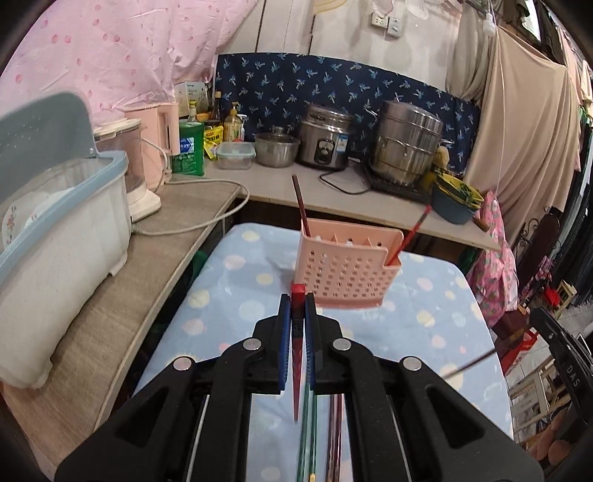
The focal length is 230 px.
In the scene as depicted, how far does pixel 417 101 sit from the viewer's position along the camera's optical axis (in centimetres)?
88.9

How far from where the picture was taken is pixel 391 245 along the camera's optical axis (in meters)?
0.409

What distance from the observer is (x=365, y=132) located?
1067 mm

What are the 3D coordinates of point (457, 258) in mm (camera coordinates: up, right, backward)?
(-83, 734, -857)

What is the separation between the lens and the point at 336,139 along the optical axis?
2.722 ft

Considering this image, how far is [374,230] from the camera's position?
39.0 cm

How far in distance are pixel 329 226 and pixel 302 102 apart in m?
0.901

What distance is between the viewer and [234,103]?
874 millimetres

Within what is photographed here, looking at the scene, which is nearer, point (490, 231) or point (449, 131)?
point (490, 231)

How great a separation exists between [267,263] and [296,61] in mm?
986

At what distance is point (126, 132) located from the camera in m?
0.345

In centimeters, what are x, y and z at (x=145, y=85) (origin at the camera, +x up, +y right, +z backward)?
(51.0, -50.0, -48.9)

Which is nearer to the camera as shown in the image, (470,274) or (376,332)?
(376,332)

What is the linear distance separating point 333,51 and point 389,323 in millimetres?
1249

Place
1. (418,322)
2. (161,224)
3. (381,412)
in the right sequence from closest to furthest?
(381,412)
(418,322)
(161,224)

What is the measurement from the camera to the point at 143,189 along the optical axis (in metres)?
0.465

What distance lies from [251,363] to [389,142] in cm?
86.8

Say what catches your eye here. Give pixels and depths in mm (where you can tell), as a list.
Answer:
- dark chopstick (301, 206)
- pink perforated holder (346, 272): 363 mm
- red chopstick (296, 370)
- spotted blue cloth (230, 296): 397 mm
